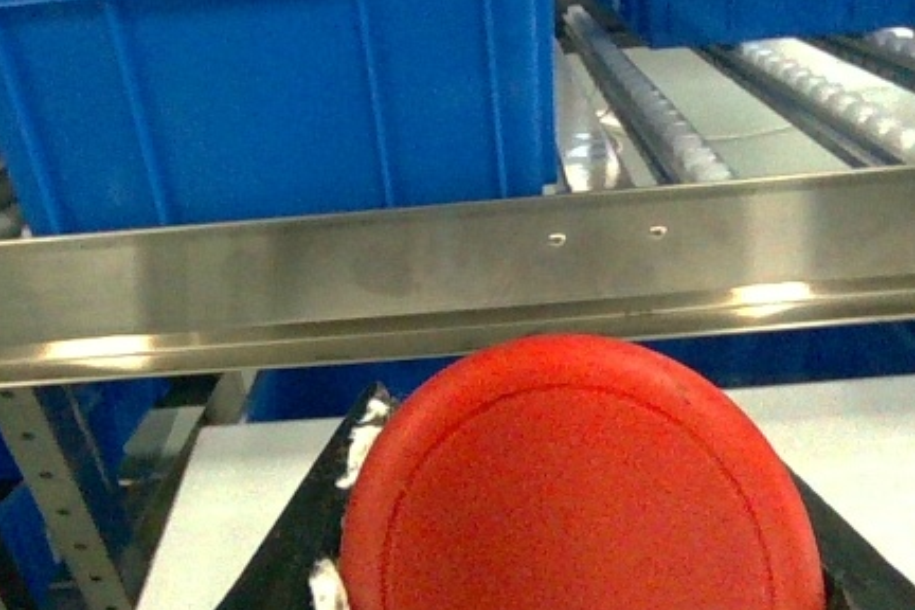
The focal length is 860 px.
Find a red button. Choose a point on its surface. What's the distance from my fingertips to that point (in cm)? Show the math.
Where the fingertips would meet: pixel (528, 419), depth ≈ 10.0 cm
Red button: pixel (583, 528), depth ≈ 6.9 cm
Forward = object depth - fingertip depth = 6.9 - 10.0 = -3.1 cm
Right of the fingertips ≈ 0.2 cm
Down from the fingertips ≈ 0.2 cm
Straight-line distance = sqrt(forward^2 + right^2 + down^2) = sqrt((-3.1)^2 + 0.2^2 + 0.2^2) = 3.1 cm
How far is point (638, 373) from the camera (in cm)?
7.2
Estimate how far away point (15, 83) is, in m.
0.47
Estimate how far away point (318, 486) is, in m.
0.07
